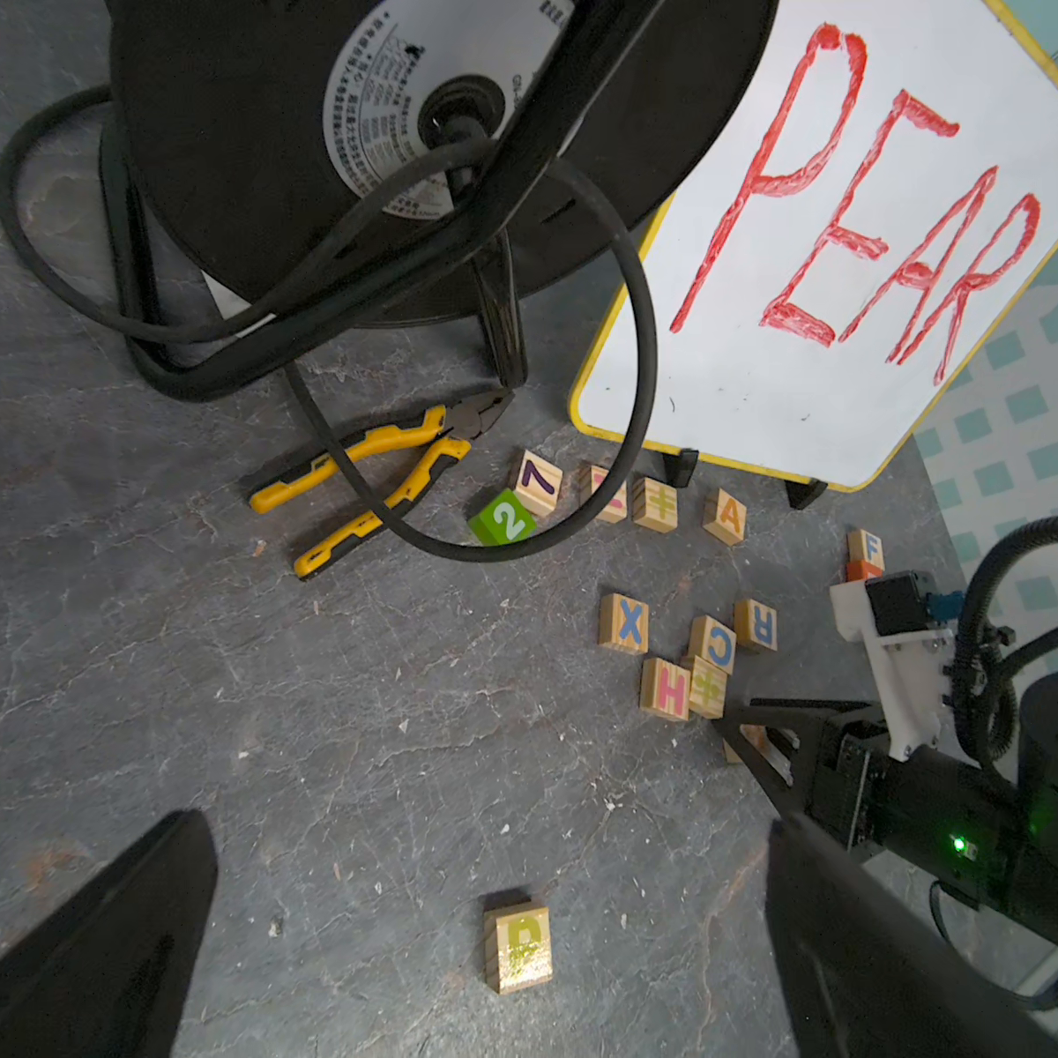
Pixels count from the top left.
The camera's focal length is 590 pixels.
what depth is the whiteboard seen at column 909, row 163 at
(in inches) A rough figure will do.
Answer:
14 in.
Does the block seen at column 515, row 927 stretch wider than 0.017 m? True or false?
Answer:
True.
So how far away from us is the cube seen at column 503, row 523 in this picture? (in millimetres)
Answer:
350 mm.
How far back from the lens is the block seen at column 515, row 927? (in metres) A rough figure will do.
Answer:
0.28 m.
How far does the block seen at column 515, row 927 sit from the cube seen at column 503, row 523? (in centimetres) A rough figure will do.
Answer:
19 cm.
